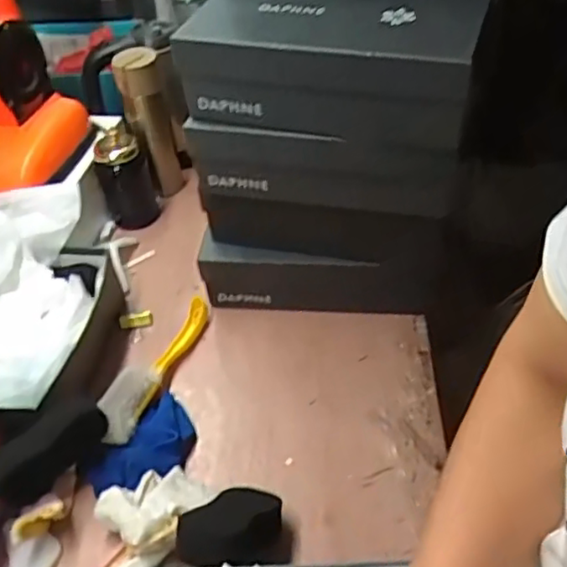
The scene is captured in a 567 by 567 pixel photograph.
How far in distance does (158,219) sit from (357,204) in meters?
0.421

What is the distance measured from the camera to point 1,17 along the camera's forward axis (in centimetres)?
88.0

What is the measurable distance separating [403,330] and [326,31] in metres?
0.384

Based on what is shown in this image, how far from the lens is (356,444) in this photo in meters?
0.726

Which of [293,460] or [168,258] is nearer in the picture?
[293,460]

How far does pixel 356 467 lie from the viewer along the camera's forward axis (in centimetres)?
70.9

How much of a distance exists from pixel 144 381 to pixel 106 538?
0.574 ft

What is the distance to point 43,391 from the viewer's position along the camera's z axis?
696mm

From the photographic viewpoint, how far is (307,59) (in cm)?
60.6

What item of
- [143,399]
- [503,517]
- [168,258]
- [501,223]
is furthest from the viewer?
[501,223]

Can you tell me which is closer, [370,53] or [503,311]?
[370,53]

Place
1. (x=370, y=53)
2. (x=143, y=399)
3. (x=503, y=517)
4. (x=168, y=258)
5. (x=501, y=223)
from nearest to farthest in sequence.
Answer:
(x=503, y=517) → (x=370, y=53) → (x=143, y=399) → (x=168, y=258) → (x=501, y=223)

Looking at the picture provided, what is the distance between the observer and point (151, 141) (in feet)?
3.307

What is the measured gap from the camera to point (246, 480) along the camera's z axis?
70.6cm

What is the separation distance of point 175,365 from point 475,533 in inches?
19.26

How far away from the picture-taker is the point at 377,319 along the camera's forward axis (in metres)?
0.845

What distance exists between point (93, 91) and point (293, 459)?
728mm

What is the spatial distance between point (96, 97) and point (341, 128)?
0.616 meters

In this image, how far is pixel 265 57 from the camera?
62.7 centimetres

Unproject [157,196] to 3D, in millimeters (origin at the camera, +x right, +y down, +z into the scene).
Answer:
(-209, -144, 1071)

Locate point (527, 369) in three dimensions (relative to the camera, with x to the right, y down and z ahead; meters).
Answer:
(0.153, 0.054, 0.403)

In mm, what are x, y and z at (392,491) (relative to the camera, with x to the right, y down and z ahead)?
(116, 221, 684)

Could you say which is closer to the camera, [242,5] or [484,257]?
[242,5]
